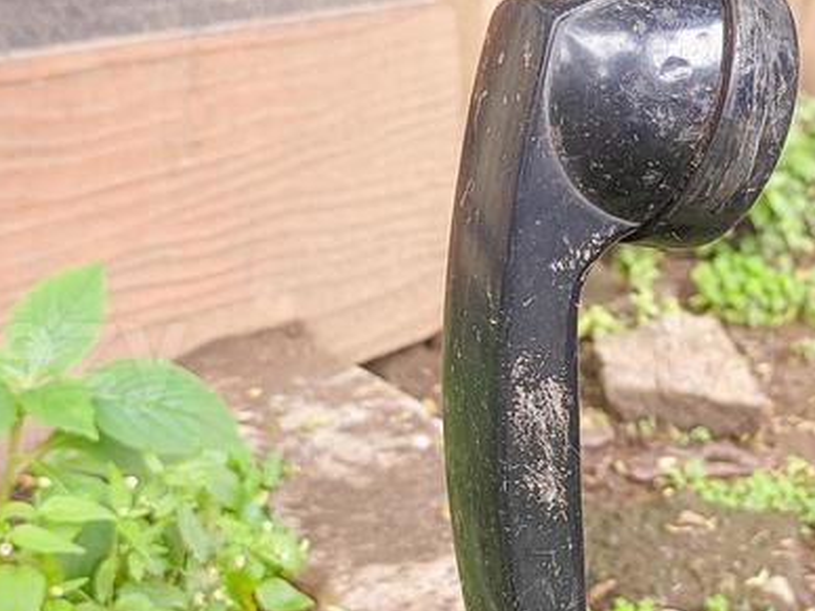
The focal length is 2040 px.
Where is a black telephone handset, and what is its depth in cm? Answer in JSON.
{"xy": [530, 227], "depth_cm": 42.5}
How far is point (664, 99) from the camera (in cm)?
41.6
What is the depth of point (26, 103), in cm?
66.8
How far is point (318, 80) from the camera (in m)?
0.76
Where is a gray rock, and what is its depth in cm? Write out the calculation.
Location: (681, 376)
Edges: (597, 351), (765, 402)
Size in pixels = √((765 − 597)² + (402 − 351)²) = 176 px
Actual size ≈ 8.0 cm
Depth = focal length × actual size ÷ size in pixels = 2040 × 8.0 ÷ 176 = 92.7 cm
